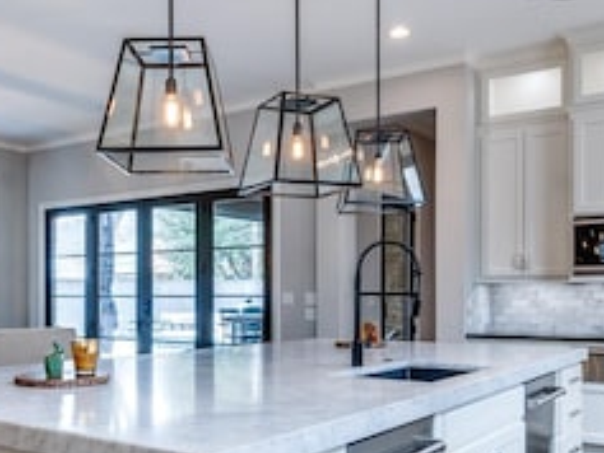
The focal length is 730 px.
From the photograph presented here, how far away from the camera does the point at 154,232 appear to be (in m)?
7.22

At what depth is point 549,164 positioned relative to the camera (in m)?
5.47

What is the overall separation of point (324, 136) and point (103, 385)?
4.23ft

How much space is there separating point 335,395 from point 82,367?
79 centimetres

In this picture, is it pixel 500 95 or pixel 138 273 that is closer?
pixel 500 95

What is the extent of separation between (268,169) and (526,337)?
338 centimetres

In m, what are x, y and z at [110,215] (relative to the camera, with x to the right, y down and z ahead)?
(-2.00, -0.10, 7.55)

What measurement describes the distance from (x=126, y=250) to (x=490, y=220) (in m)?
3.69

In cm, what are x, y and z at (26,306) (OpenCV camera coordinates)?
(-309, 91, 796)

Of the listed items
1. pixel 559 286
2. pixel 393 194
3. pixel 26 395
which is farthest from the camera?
pixel 559 286

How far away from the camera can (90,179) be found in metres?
7.53

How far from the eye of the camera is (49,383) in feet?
6.61

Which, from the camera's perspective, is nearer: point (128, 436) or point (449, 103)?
point (128, 436)

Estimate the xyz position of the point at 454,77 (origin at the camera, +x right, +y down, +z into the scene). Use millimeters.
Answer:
(1090, -1049, 5620)

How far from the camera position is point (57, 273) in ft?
26.0

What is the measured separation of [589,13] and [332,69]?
6.08ft

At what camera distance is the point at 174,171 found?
2505mm

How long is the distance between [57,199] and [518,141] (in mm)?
4762

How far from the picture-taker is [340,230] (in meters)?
6.09

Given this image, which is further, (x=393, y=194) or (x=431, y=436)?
(x=393, y=194)

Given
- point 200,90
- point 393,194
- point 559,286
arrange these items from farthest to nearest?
point 559,286
point 393,194
point 200,90

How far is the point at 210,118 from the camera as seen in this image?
231cm

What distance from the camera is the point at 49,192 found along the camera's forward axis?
790cm
